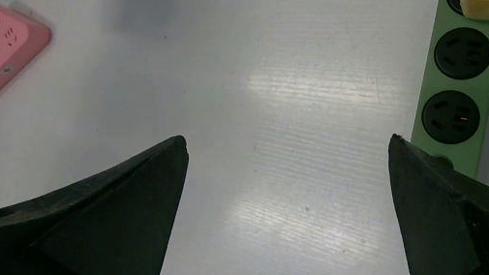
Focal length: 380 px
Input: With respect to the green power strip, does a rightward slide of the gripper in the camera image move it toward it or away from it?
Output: Toward it
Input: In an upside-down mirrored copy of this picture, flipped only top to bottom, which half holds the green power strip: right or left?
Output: Right
